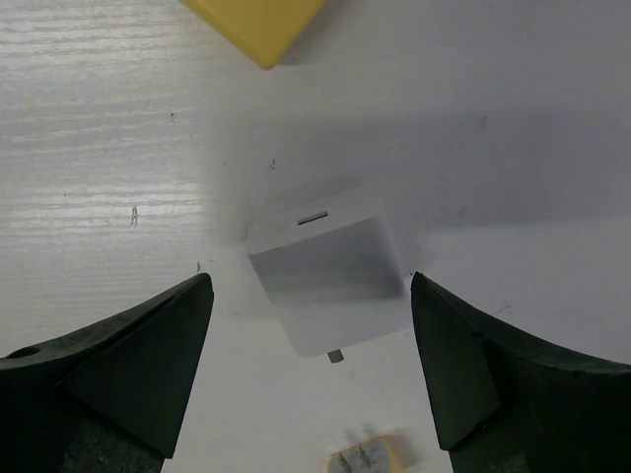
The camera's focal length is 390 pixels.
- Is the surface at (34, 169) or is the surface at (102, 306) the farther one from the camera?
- Measured from the camera, the farther of the surface at (34, 169) and the surface at (102, 306) is the surface at (102, 306).
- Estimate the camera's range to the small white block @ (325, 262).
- Along the camera's viewing axis, the small white block @ (325, 262) is 5.5 inches out.
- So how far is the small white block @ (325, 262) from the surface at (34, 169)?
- The Euclidean distance from the small white block @ (325, 262) to the surface at (34, 169) measures 4.7 inches.
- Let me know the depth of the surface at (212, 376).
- The depth of the surface at (212, 376) is 8.1 inches.
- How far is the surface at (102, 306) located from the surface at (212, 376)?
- The straight-line distance between the surface at (102, 306) and the surface at (212, 376) is 2.6 inches.
